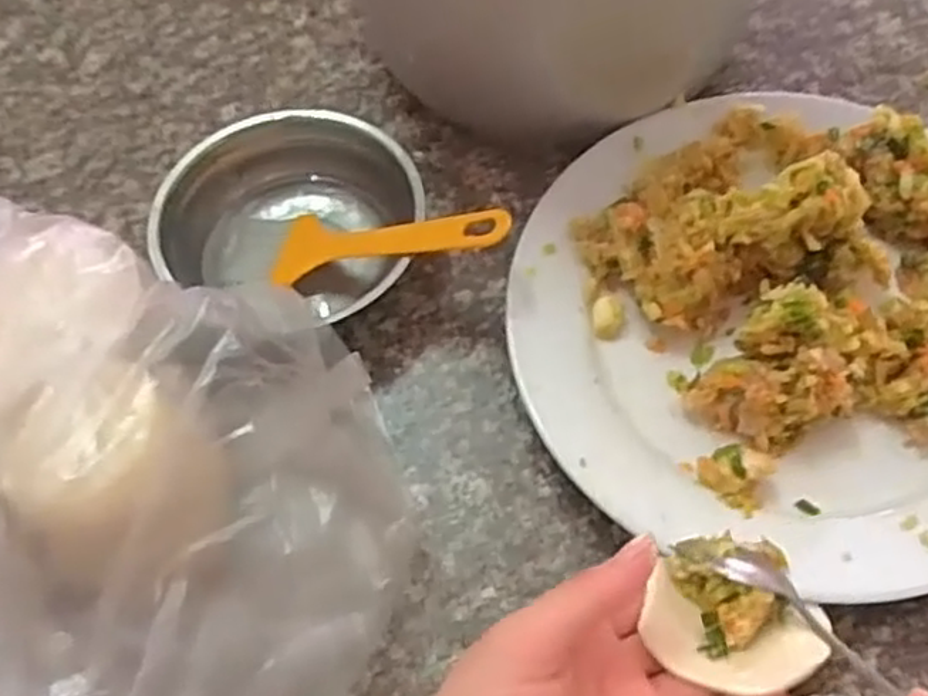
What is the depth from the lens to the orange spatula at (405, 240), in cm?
40.2
